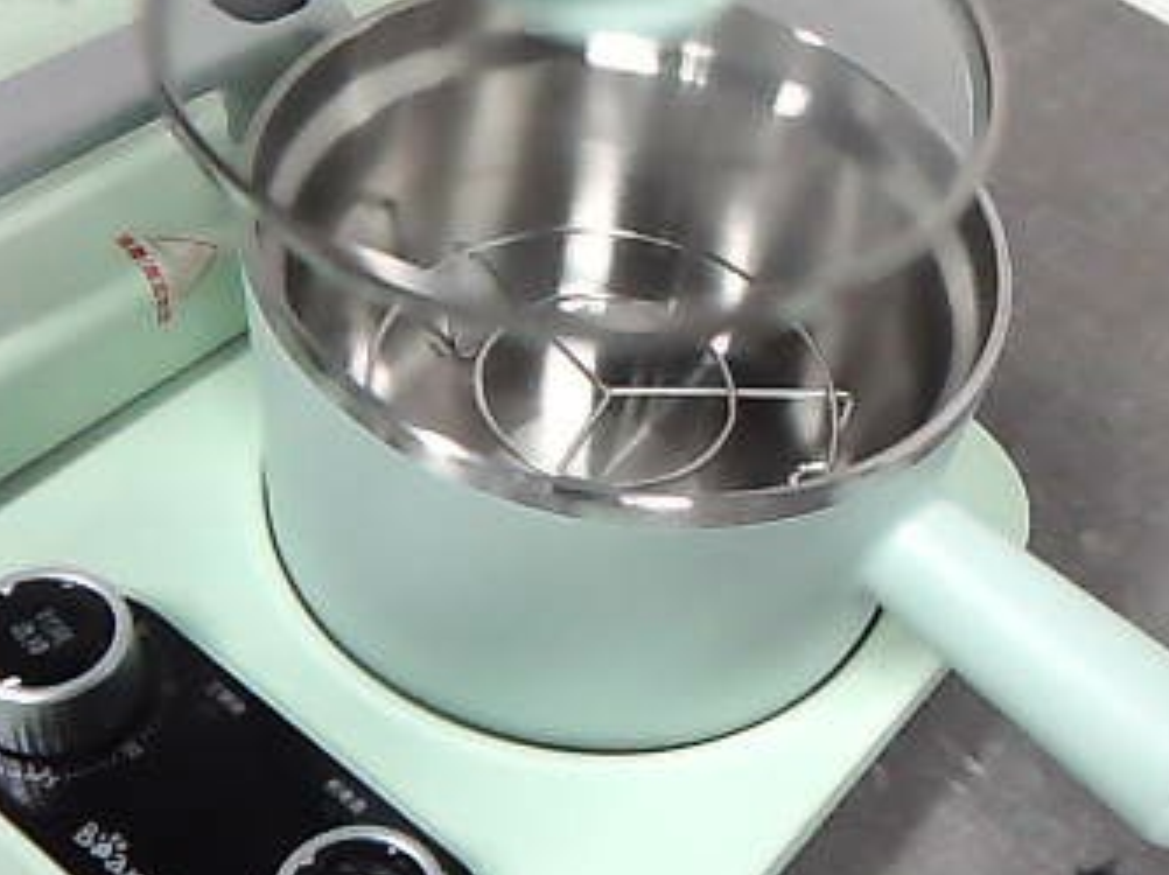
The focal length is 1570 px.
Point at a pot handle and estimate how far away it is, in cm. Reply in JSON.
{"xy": [1156, 740], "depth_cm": 29.1}
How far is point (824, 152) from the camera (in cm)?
35.8
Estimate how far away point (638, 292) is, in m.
0.38
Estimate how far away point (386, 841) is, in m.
0.30
